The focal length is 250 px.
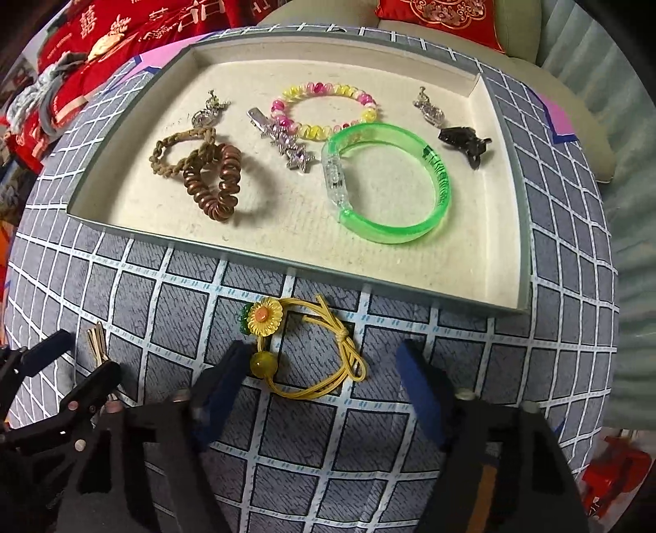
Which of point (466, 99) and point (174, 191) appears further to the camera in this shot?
point (466, 99)

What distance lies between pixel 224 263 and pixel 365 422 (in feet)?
0.367

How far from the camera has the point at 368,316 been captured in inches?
4.86

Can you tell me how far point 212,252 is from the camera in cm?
10.8

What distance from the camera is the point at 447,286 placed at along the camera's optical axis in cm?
12.6

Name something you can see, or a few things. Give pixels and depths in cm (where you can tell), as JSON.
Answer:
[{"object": "sunflower charm", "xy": [265, 316], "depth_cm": 11.2}, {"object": "brown spiral hair tie", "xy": [215, 185]}, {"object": "shallow grey-green tray", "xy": [368, 279], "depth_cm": 9.2}, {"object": "silver star clip", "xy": [287, 142], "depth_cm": 13.6}, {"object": "yellow elastic hair tie", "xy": [324, 361]}, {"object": "tan braided hair tie", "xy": [176, 154]}]

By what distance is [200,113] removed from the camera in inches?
5.67

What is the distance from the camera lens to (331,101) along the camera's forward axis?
15.1cm

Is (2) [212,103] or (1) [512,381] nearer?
(1) [512,381]

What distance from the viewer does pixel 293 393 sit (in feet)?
0.374

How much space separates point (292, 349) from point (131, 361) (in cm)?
10.5

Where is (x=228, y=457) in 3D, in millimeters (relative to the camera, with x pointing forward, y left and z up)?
(107, 51, -97)

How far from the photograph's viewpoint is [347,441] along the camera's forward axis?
109mm

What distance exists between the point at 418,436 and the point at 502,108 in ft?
0.989

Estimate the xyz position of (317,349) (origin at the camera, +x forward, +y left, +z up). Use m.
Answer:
(0.121, 0.002, -0.034)

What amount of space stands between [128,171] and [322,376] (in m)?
0.207

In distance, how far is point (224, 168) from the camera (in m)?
0.111

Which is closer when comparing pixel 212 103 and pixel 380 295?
pixel 380 295
